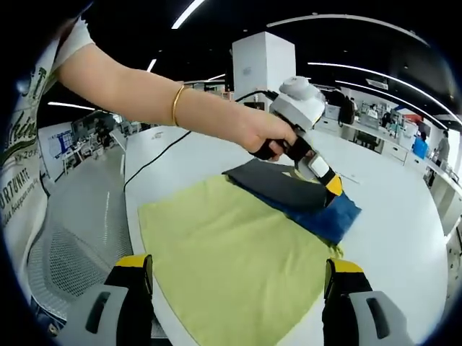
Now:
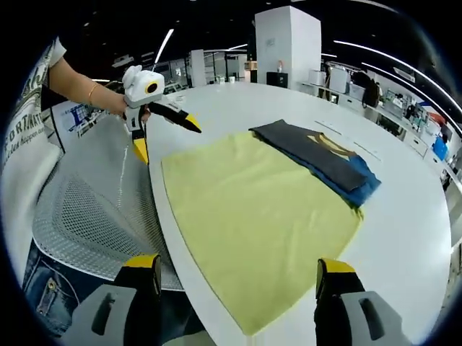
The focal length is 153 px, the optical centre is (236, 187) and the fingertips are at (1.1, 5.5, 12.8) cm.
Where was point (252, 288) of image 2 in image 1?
[231, 335]
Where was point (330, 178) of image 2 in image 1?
[306, 219]
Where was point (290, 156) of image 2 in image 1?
[264, 200]
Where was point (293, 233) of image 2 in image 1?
[269, 280]
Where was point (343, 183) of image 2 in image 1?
[319, 222]
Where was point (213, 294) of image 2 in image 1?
[193, 341]
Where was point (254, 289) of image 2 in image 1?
[233, 336]
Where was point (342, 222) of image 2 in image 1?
[319, 263]
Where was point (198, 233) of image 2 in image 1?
[175, 287]
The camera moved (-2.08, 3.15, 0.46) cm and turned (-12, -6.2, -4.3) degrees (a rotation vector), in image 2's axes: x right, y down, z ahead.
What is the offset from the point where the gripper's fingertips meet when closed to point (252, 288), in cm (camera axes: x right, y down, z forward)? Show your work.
Match in image 1: (231, 335)
Lens distortion: too large to triangulate
Estimated depth ≈ 13.9 cm
Right of the camera ≈ 1.7 cm
Down from the camera ≈ 10.9 cm
From the fingertips = (right, down, depth) − fingertips = (1.7, 10.9, 13.9) − (1.1, 5.5, 12.8) = (0.6, 5.4, 1.1) cm
Would the fingertips close on that exact spot? no
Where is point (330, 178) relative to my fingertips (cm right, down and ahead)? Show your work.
Match in image 1: (306, 219)
Lens distortion: too large to triangulate
Estimated depth ≈ 25.0 cm
Right of the camera ≈ 17.8 cm
Down from the camera ≈ -1.7 cm
From the fingertips = (right, down, depth) − fingertips = (17.8, -1.7, 25.0) − (1.1, 5.5, 12.8) = (16.7, -7.2, 12.2) cm
Would the fingertips close on that exact spot? no
